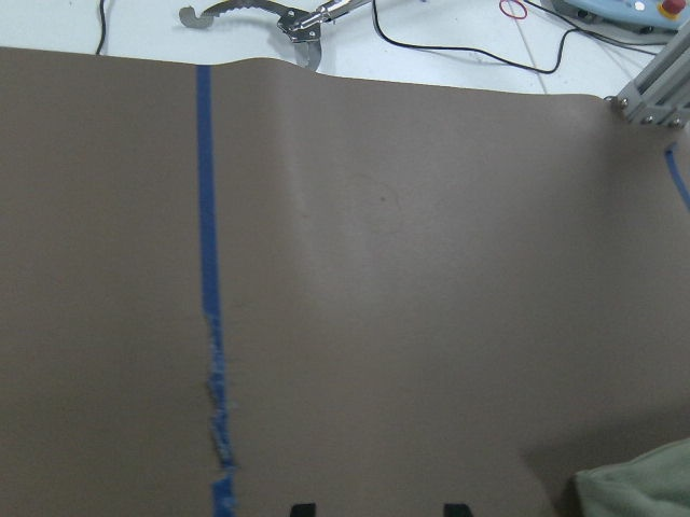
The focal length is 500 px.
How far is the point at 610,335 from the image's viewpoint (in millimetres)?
342

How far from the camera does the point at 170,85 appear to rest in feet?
1.173

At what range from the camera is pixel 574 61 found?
664mm

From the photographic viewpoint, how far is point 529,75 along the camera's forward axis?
0.630 metres

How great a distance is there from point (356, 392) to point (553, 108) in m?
0.317

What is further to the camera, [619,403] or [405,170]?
[405,170]

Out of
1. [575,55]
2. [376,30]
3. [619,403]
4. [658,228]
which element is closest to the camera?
[619,403]

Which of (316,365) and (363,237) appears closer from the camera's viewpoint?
(316,365)

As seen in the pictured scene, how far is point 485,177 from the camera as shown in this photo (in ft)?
1.267

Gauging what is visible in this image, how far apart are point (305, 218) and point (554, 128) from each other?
244mm

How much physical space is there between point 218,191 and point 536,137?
26.7 cm

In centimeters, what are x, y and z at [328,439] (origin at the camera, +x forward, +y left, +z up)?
(27.0, 0.9, -9.6)

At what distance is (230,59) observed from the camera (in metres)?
0.526

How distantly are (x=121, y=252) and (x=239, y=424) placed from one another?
0.122m

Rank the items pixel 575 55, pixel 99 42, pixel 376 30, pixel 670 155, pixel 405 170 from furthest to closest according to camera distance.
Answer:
1. pixel 575 55
2. pixel 376 30
3. pixel 99 42
4. pixel 670 155
5. pixel 405 170

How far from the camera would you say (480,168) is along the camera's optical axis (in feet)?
1.276

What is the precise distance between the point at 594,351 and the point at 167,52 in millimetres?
474

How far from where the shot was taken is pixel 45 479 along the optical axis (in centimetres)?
23.4

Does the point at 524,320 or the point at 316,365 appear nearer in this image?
the point at 316,365

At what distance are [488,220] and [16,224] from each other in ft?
0.997

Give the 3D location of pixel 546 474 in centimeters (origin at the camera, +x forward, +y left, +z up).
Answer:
(28.7, -11.5, -12.2)

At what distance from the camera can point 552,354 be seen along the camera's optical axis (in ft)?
1.065

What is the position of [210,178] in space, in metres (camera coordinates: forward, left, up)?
(0.330, 0.089, 0.055)
